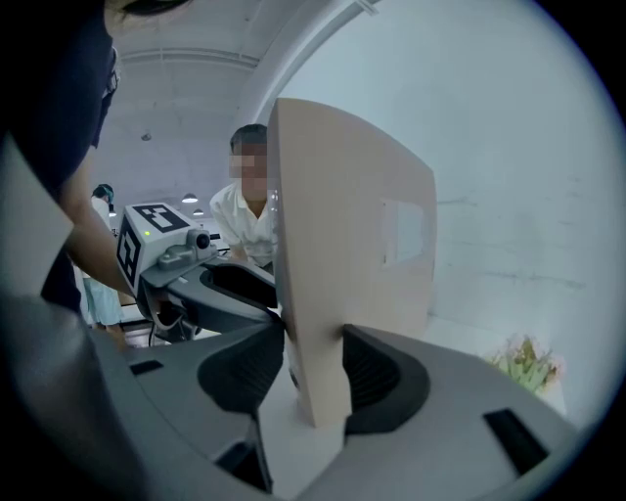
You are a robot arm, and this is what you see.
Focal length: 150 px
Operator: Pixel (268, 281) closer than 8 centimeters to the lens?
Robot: no
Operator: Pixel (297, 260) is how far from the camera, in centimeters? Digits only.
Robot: 8.2
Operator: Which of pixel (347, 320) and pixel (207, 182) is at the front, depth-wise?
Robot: pixel (347, 320)
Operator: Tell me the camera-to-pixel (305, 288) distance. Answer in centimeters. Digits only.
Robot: 8.5
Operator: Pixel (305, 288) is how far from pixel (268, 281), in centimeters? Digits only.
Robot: 9.7
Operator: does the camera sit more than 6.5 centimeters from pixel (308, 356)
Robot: yes
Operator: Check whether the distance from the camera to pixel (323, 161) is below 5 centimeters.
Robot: no
